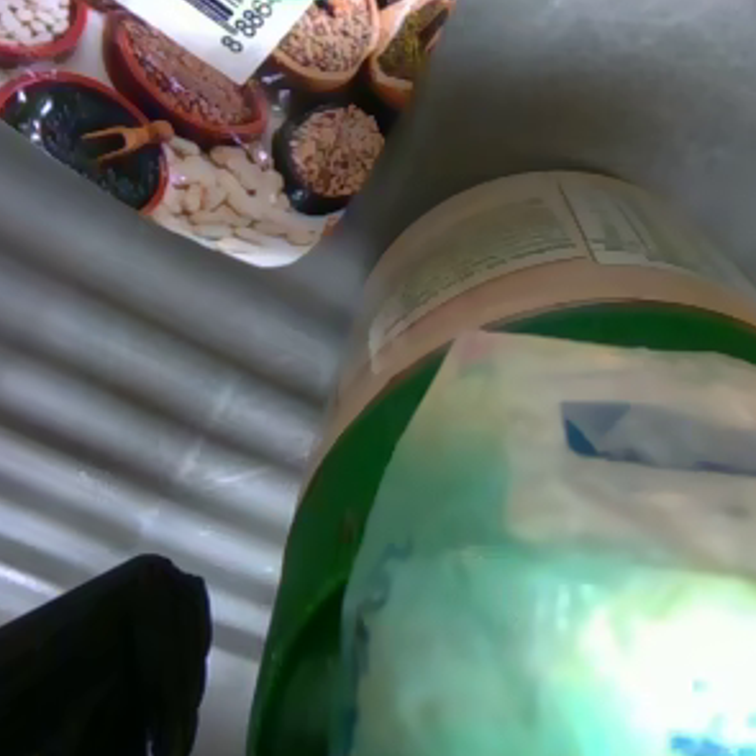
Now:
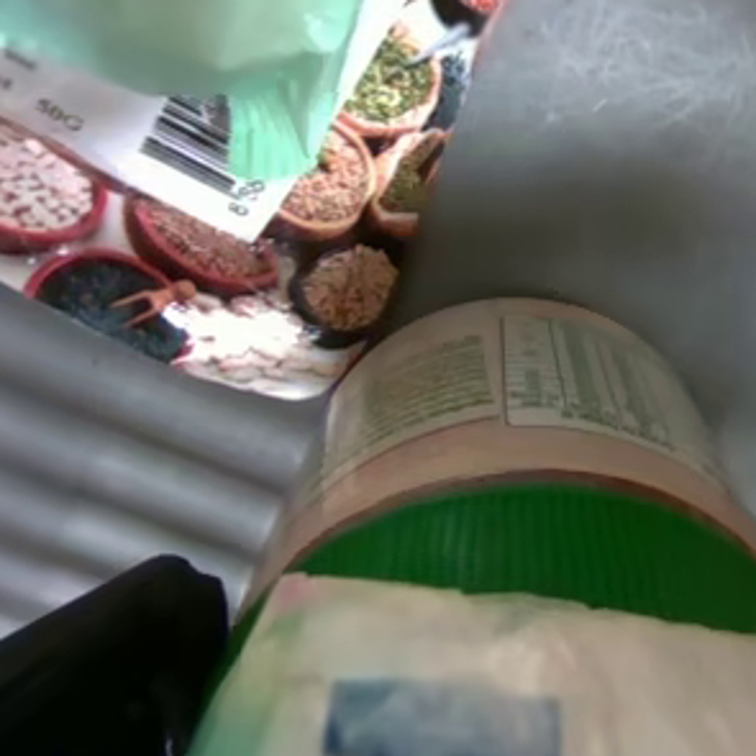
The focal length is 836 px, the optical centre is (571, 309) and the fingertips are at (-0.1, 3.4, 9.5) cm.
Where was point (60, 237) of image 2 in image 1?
[31, 53]
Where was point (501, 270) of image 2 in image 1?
[485, 160]
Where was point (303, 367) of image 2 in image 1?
[277, 231]
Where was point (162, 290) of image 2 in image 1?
[137, 129]
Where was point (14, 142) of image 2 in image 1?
out of view
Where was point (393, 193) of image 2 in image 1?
[393, 53]
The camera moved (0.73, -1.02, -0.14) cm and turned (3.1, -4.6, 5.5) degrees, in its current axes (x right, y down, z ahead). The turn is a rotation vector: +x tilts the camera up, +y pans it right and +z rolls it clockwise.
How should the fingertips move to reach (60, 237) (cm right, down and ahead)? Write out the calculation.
Same point in image 1: (31, 53)
Lens distortion: small
Without the rotation = (31, 53) rotated by (-3.1, 4.6, -5.5) degrees = (109, 159)
Disparity in y = 159 - 237 = -78 px
Pixels from centre = 159 - 309 = -150 px
Depth = (focal length * move down - pixels from centre * move ahead) / disparity = (836 * (-1.02) - (-150) * (-0.14)) / (-78) = (-852.72 - 21) / (-78) = -873.72 / (-78) = 11.2 cm
Right of the camera = (x - centre x) * depth / focal length = (60 - 571) * 11.2 / 836 = -6.8 cm
Down from the camera = (y - centre y) * depth / focal length = (237 - 309) * 11.2 / 836 = -1.0 cm
Offset = (right, down, depth) - fingertips = (-6.8, -1.0, 11.2) - (-0.1, 3.4, 9.5) = (-6.7, -4.4, 1.7) cm
Between the fingers? no
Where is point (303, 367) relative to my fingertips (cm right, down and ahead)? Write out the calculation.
Same point in image 1: (277, 231)
Lens distortion: small
Without the rotation = (277, 231) rotated by (-3.1, 4.6, -5.5) degrees = (347, 302)
Disparity in y = 302 - 367 = -65 px
Pixels from centre = 302 - 309 = -7 px
Depth = (focal length * move down - pixels from centre * move ahead) / disparity = (836 * (-1.02) - (-7) * (-0.14)) / (-65) = (-852.72 - 0.98) / (-65) = -853.7 / (-65) = 13.1 cm
Right of the camera = (x - centre x) * depth / focal length = (303 - 571) * 13.1 / 836 = -4.2 cm
Down from the camera = (y - centre y) * depth / focal length = (367 - 309) * 13.1 / 836 = 0.9 cm
Offset = (right, down, depth) - fingertips = (-4.2, 0.9, 13.1) - (-0.1, 3.4, 9.5) = (-4.1, -2.5, 3.6) cm
Between the fingers? no
